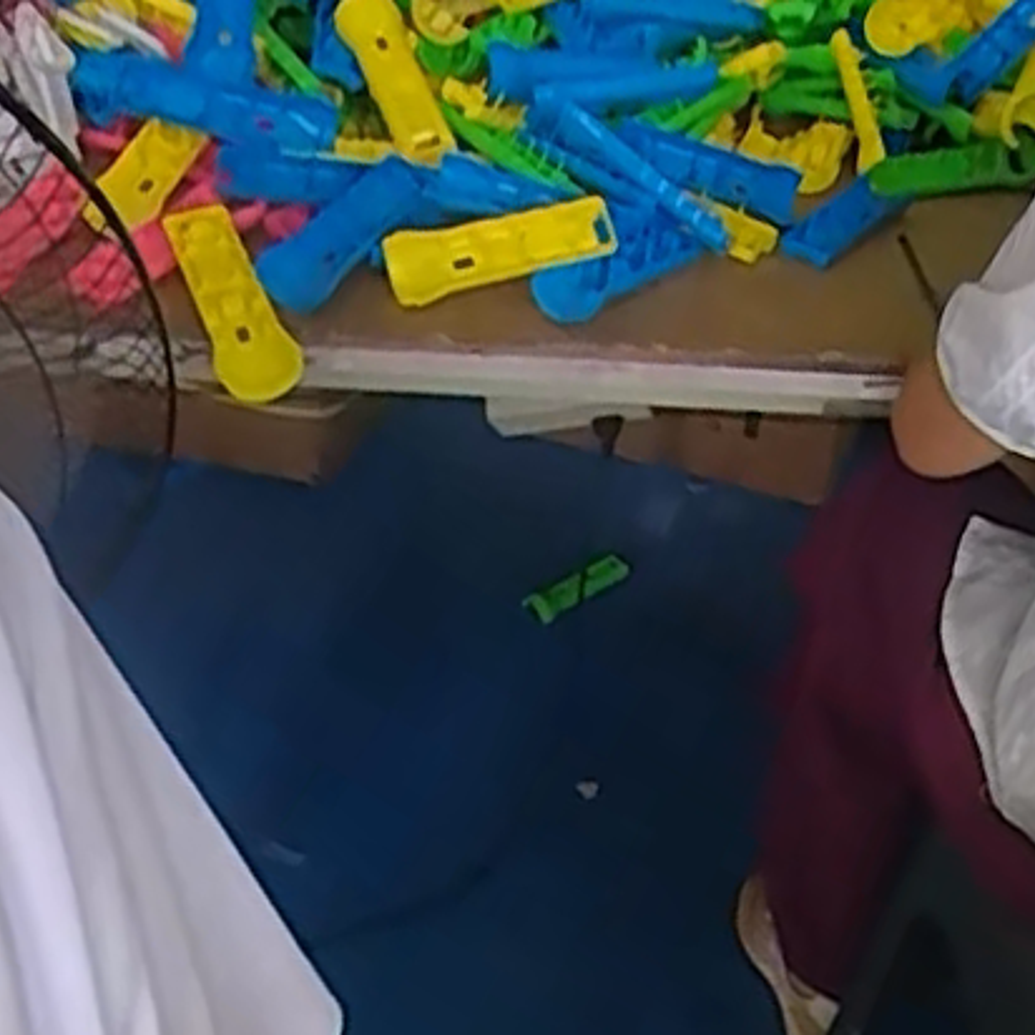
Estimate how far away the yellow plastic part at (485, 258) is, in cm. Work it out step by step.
Edge pixels: (387, 276), (608, 213)
True size ~ 16.3 cm
Size in the image = sqrt((608 - 387)**2 + (276 - 213)**2) = 230 px
Focal length ~ 1400 px
Depth = focal length * true size / size in the image = 1400 * 16.3 / 230 = 99.2 cm
